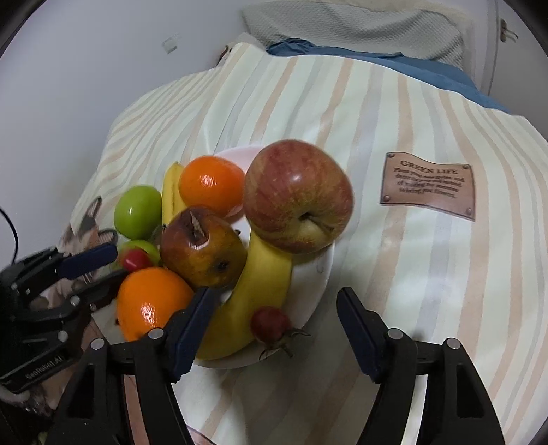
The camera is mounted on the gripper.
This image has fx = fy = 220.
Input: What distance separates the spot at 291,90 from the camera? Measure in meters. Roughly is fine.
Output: The depth is 0.23 meters.
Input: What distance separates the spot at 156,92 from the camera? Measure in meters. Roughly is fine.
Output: The depth is 0.37 meters.
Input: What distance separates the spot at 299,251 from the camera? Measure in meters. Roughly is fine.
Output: The depth is 0.12 meters.
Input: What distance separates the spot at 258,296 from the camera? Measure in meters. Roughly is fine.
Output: The depth is 0.13 meters.
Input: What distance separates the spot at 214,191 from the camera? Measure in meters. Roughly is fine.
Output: The depth is 0.16 meters.
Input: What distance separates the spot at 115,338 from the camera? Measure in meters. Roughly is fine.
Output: The depth is 0.16 meters.
